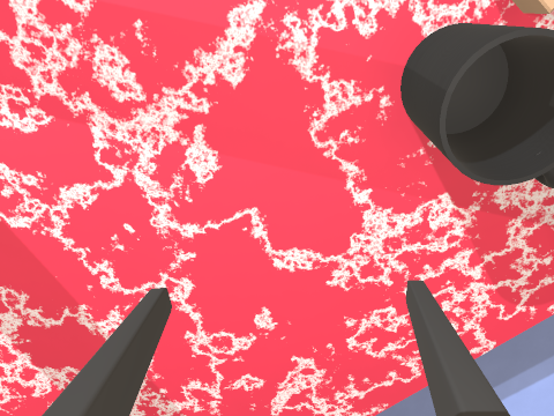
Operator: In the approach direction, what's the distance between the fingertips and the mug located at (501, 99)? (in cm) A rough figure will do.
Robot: 20 cm
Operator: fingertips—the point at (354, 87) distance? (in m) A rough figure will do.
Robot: 0.21 m
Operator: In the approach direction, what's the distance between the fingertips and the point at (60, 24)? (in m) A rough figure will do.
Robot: 0.21 m
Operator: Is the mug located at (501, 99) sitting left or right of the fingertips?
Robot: Right
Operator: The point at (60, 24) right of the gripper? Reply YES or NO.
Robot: NO
